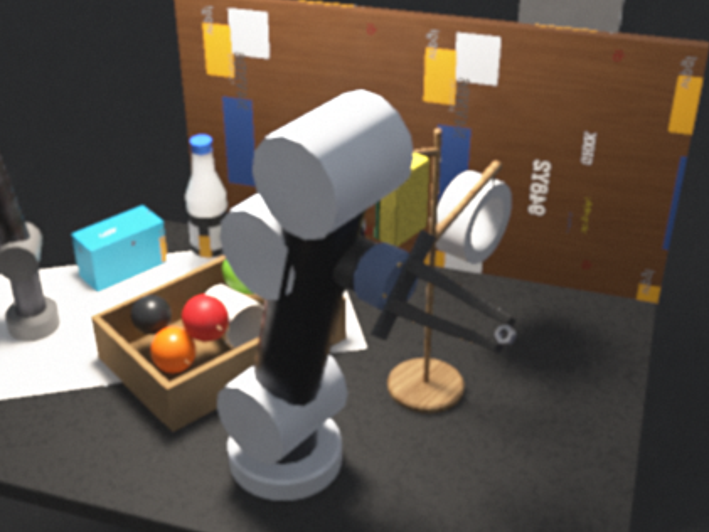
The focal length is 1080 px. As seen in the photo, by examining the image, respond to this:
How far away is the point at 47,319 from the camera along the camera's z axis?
155.9cm

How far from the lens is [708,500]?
2383mm

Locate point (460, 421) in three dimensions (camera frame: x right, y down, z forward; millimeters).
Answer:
(139, 205, 1437)

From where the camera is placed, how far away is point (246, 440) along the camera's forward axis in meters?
1.30

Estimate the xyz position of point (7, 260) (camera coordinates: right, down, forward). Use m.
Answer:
(-0.483, -0.008, 1.485)

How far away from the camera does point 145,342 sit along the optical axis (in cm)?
156.3

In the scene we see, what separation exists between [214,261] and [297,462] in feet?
1.30

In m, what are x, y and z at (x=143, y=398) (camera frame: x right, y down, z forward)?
(-0.285, 0.179, 1.453)

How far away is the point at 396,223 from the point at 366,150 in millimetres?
193

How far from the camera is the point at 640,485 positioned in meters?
2.42

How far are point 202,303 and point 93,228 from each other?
12.08 inches

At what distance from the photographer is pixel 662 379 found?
2.71 metres

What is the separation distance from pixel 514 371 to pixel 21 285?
70.8 centimetres

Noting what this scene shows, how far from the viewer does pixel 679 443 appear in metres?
2.52

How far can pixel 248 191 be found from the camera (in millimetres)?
2020

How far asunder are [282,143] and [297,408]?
37.9cm

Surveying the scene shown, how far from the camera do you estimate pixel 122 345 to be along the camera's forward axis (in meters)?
1.44
